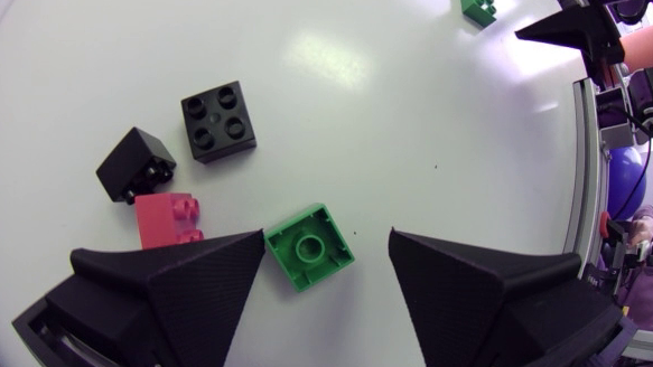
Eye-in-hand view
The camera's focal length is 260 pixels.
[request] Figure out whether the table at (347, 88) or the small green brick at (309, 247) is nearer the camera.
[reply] That would be the small green brick.
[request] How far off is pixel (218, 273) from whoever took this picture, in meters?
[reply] Around 0.080 m.
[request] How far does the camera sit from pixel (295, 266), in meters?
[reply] 0.116 m from the camera.
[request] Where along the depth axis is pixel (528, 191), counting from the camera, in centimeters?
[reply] 17.9 cm or so.
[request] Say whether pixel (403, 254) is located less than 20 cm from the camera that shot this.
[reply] Yes.
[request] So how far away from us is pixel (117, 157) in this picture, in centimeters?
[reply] 8.6 cm from the camera.
